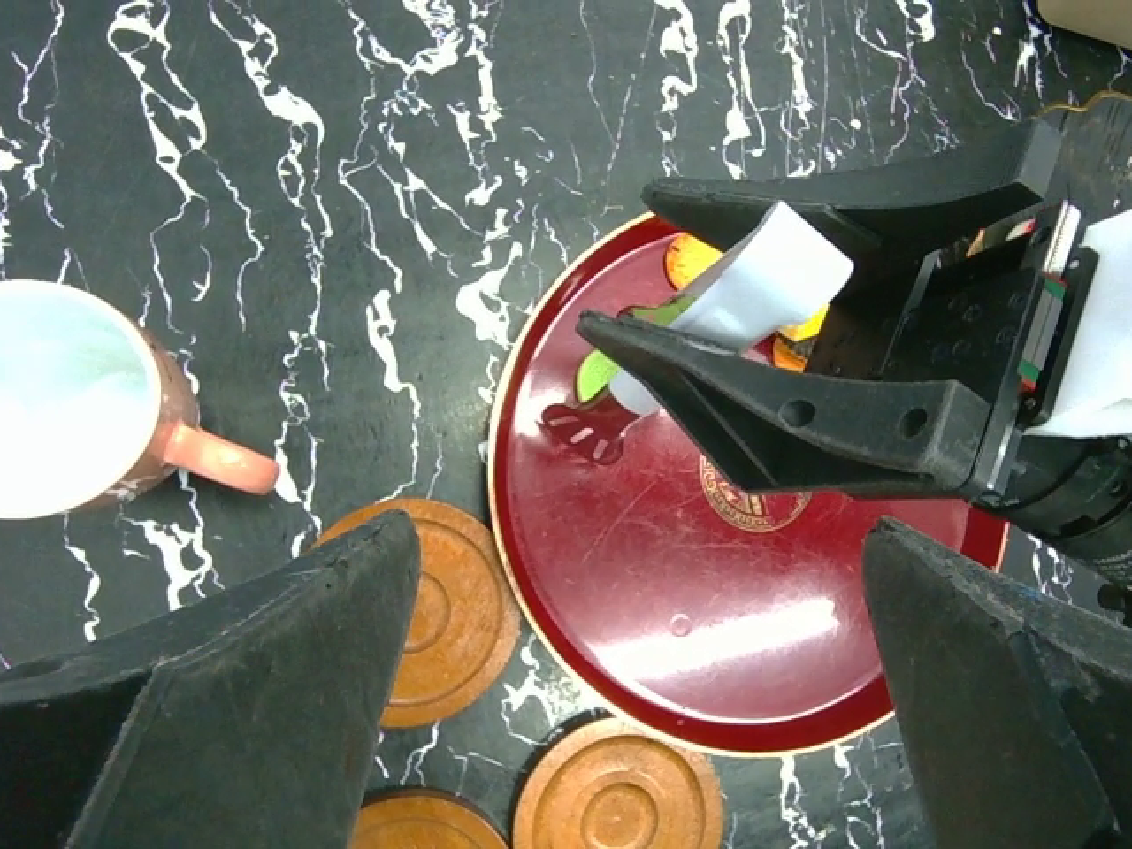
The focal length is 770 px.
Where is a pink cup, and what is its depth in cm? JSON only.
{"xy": [39, 398], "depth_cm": 31.1}
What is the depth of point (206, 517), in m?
0.360
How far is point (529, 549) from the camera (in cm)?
39.4
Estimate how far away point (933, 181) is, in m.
0.202
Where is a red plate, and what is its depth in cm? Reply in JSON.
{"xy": [692, 600], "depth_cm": 41.5}
